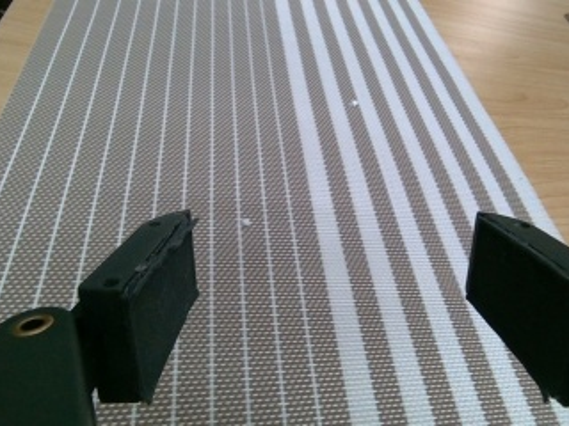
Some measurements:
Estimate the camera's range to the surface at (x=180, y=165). It's 19.6 centimeters away.
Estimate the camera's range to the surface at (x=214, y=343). It's 14.8 centimeters away.
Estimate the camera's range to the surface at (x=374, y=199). It's 20.8 centimeters away.
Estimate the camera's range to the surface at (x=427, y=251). It's 19.4 centimeters away.
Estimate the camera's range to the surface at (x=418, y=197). It's 21.5 centimeters away.
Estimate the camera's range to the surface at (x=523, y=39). It's 37.6 centimeters away.
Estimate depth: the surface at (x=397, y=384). The surface at (x=397, y=384) sits about 15.2 centimeters away.
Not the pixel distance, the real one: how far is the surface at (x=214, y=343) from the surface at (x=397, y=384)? It's about 7.4 centimeters.
